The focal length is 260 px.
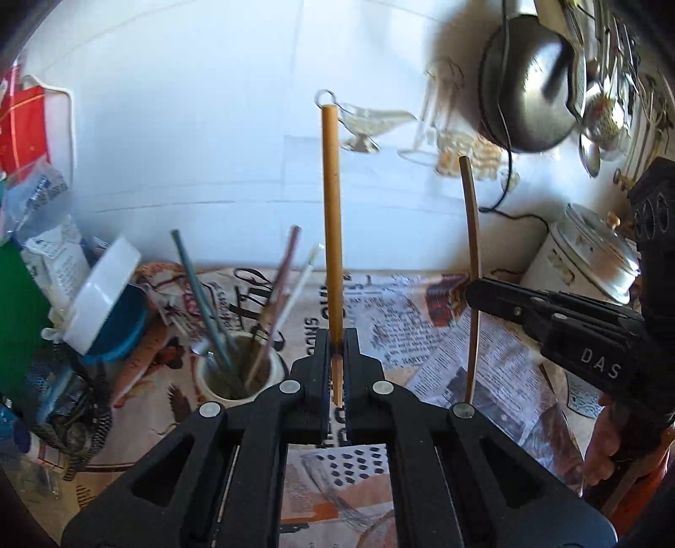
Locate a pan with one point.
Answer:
[527, 84]

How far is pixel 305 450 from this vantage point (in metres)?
0.260

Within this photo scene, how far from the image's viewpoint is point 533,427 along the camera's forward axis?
285mm

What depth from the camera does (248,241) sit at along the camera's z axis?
1.261 feet

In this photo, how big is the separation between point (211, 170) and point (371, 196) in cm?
22.9

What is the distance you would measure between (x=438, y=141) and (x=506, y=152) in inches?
5.44

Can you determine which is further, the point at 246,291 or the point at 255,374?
the point at 246,291

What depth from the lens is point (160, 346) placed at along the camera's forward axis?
0.296 meters

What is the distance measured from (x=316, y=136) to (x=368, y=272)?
0.796 ft

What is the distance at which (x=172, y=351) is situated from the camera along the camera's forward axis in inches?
12.78

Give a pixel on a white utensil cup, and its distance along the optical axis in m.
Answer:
[238, 374], 0.267 m

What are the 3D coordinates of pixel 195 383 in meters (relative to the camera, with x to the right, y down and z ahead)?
(-0.199, 0.157, 0.298)

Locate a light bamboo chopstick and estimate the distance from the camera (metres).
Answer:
(331, 219), 0.097 metres

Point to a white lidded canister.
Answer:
[591,257]

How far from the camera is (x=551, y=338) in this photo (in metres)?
0.076

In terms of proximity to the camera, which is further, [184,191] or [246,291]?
[246,291]

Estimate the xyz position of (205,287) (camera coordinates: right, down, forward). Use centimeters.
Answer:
(-22.7, 2.7, 40.1)

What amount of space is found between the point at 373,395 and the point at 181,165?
35.6 cm

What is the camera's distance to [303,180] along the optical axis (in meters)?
0.335

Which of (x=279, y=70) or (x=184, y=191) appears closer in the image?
(x=279, y=70)

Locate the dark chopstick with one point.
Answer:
(474, 246)

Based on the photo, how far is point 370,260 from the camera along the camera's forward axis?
17.66 inches
